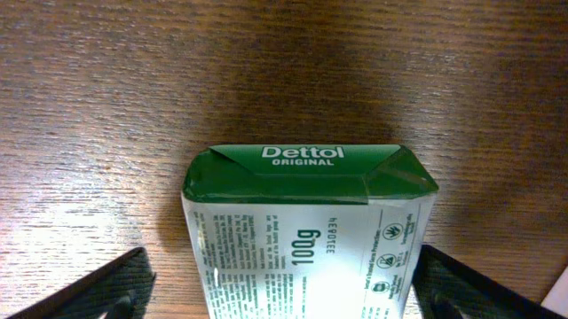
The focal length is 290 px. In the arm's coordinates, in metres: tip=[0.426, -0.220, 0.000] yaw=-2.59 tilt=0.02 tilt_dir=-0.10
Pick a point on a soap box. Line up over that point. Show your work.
Soap box: at (306, 222)
Spot straight below the gripper: (281, 261)
Gap right in the image: about 0.006 m
Gap up in the image: about 0.034 m
Image right, in the arm's axes = (cos(yaw), sin(yaw)) = (cos(-2.59), sin(-2.59)) = (-0.852, -0.524)
Image up, in the arm's axes = (-sin(yaw), cos(yaw)) = (0.524, -0.852)
Move = gap right * image right + gap up * image up = 0.006 * (-0.852, -0.524) + 0.034 * (0.524, -0.852) = (0.013, -0.032) m
New position = tip + move = (0.426, -0.220) + (0.013, -0.032) = (0.439, -0.252) m
Distance to move = sqrt(0.013^2 + (-0.032)^2) = 0.035 m
Already lined up (within 0.02 m)? 0.035 >= 0.02, so no
